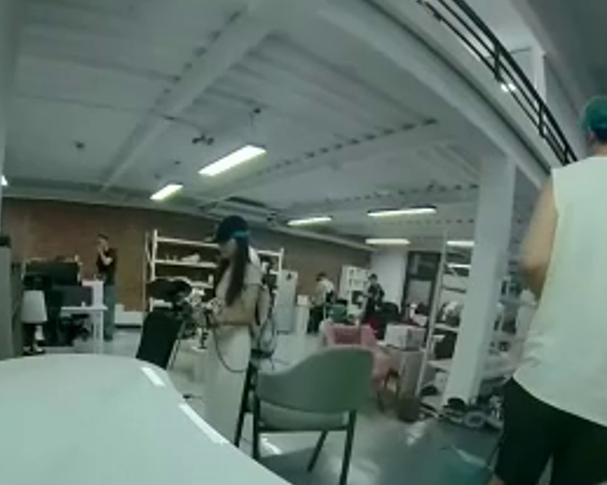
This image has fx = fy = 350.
Query: Along the viewing direction, how far away is the spot at 355,153? Tell me briefly.
Result: Approximately 429 cm.
Query: The spot at 519,115 or the spot at 249,137: which one is nearer the camera? Answer in a sentence.
Result: The closer one is the spot at 519,115.
Query: How far does the camera sit from the spot at 355,127? Tell me briefly.
Result: 387 cm or so.
Query: Say which is nearer to the lens: the spot at 415,221 or the spot at 78,216. Answer in a sentence.
Result: The spot at 78,216 is nearer.
Query: please estimate depth for the spot at 514,139
Tell me briefly.
Result: Somewhere near 339 cm.
Query: How much is the distance from the spot at 514,139 to the spot at 415,221? Tell me briefly.
Result: approx 253 cm
